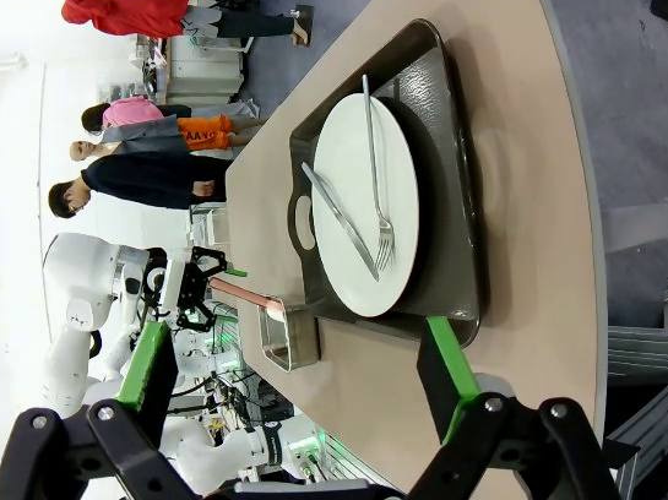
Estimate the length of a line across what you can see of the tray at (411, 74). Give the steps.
Actual span ~ 30.0 cm
Edges: (367, 61), (396, 335)
Apparent span = sqrt((396 - 367)**2 + (335 - 61)**2) = 276 px
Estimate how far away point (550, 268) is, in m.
0.287
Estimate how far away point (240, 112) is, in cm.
395.5
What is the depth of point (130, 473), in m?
0.075
